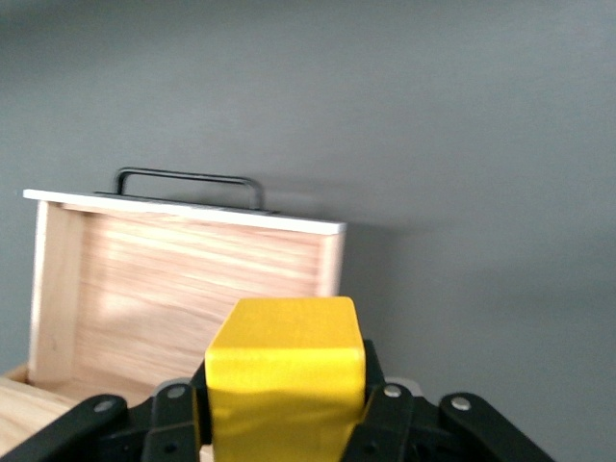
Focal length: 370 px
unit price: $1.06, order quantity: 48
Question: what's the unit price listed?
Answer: $1.06

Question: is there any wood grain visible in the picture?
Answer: yes, you can see wood grain on the pale panel.

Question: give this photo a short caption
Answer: robot gripper near a wooden box

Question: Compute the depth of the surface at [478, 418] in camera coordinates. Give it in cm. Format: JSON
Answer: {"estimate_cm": 10.0}

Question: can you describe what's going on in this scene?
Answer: a black gripper is at the bottom of the view with a bright yellow block between its fingers. behind it is an open, light wooden box or drawer with a black handle on top. the background is a plain grey surface.

